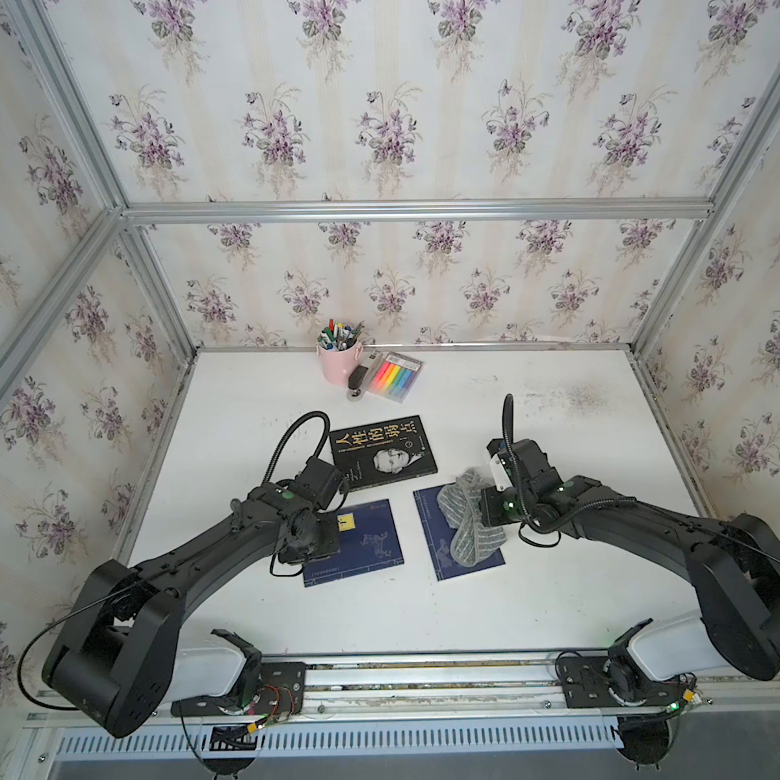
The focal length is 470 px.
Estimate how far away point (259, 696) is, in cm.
73.4
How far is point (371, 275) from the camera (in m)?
1.138
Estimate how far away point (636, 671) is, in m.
0.649
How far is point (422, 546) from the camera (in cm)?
89.9
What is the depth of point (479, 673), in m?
0.767
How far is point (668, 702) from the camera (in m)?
0.736
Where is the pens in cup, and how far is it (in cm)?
(335, 336), 112.8 cm
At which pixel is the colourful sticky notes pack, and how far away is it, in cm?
(394, 377), 116.5 cm
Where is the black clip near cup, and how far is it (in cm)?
(354, 392), 112.7 cm
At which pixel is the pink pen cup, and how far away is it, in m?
(337, 364), 1.127 m
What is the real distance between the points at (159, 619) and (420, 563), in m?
0.541
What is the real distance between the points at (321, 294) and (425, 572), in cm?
68.7
